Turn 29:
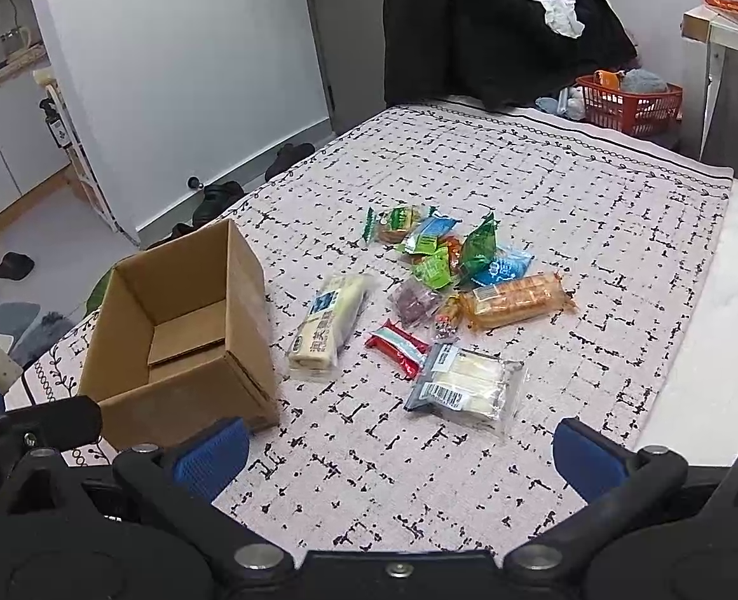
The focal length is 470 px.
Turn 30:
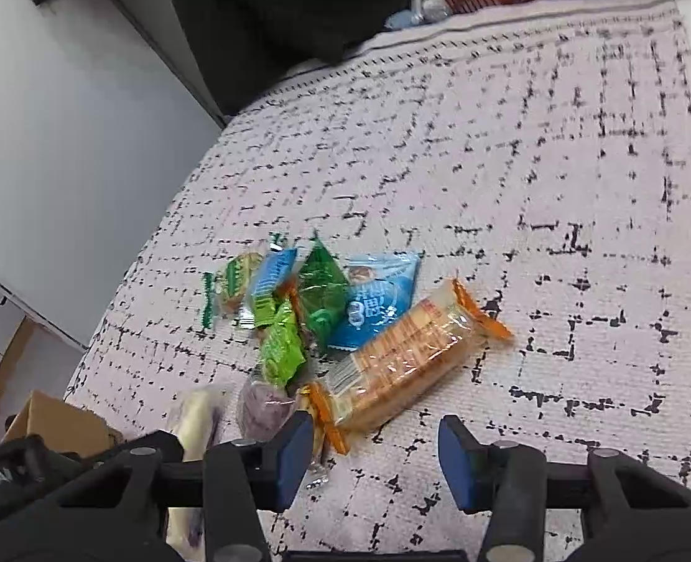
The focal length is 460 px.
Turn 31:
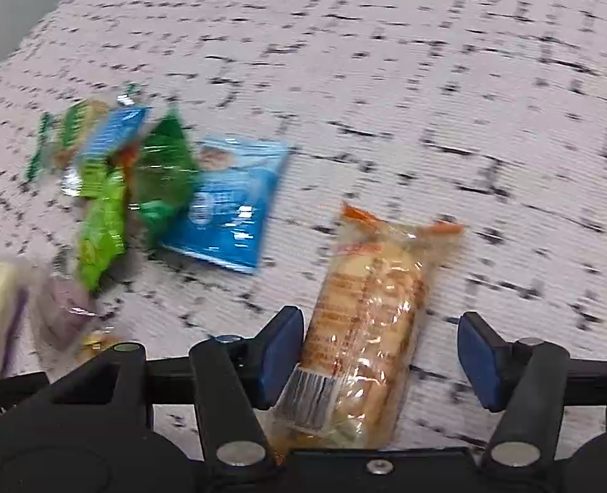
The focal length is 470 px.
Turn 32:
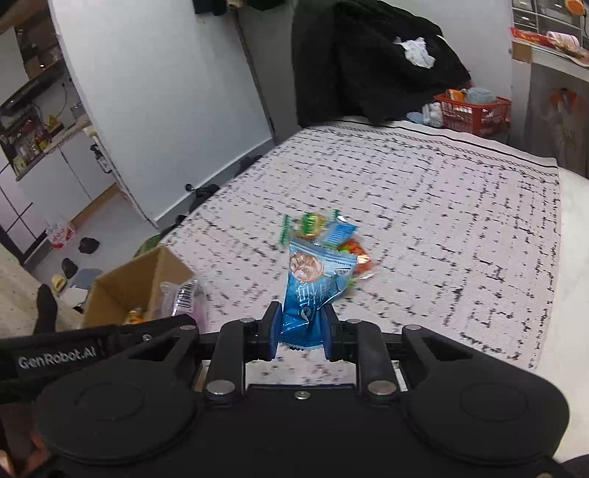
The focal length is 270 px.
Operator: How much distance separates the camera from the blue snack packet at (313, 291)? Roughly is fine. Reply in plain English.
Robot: Its depth is about 140 millimeters.
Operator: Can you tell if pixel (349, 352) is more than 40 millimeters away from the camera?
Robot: yes
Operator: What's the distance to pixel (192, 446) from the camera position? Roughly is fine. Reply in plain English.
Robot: Its depth is about 37 millimeters.
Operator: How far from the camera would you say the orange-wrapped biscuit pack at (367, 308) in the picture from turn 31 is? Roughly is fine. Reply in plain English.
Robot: Maybe 136 millimeters.
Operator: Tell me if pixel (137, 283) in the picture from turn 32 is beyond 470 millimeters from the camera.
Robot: no
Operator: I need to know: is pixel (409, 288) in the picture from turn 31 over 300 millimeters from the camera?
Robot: no
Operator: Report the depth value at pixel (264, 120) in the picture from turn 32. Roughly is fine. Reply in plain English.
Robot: It's roughly 1598 millimeters from the lens.
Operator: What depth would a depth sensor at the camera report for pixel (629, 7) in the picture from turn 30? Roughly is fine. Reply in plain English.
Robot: Approximately 316 millimeters.
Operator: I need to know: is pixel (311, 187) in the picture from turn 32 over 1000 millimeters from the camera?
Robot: no
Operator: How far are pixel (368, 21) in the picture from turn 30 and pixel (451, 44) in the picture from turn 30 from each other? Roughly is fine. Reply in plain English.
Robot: My estimate is 168 millimeters.
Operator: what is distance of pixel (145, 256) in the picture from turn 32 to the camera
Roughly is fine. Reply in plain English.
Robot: It's 312 millimeters away.
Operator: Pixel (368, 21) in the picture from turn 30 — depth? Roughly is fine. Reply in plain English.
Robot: 543 millimeters, roughly.
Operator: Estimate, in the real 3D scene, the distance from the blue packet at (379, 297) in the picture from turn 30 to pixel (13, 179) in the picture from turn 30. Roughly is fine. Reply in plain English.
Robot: Around 1353 millimeters, point to point.
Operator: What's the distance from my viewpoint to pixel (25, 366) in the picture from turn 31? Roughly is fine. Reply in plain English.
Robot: Around 211 millimeters.
